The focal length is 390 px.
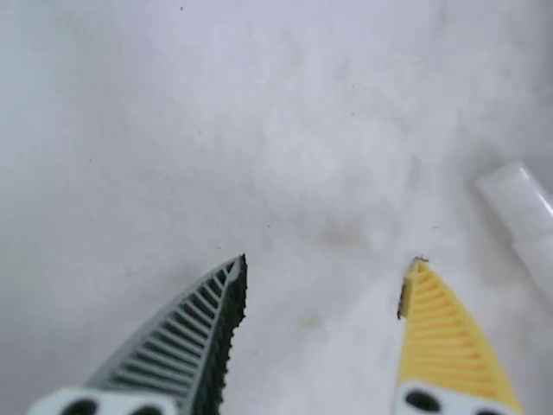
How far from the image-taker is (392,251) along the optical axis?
0.484 feet

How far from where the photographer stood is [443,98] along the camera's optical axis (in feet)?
0.481

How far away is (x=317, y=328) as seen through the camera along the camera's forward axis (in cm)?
14.8

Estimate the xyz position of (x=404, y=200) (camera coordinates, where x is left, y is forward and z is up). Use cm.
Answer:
(-4.8, 14.8, 0.3)

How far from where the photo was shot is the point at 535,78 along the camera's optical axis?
0.472 feet

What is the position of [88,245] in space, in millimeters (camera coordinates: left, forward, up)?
(73, 153, -14)

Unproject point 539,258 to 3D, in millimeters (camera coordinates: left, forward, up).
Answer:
(-94, 140, -18)

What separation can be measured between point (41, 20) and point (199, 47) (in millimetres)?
66

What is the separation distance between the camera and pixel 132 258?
0.495 feet

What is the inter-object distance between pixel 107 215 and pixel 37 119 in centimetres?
4.8

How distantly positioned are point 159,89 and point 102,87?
2.3 cm

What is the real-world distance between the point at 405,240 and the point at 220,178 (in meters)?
0.074

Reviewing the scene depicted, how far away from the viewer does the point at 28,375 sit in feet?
0.503

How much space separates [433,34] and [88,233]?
15.2 centimetres

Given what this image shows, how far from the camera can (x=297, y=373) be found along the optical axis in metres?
0.148

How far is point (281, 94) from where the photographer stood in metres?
0.150

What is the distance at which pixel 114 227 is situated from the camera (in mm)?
152

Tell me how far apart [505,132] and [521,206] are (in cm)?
2.7
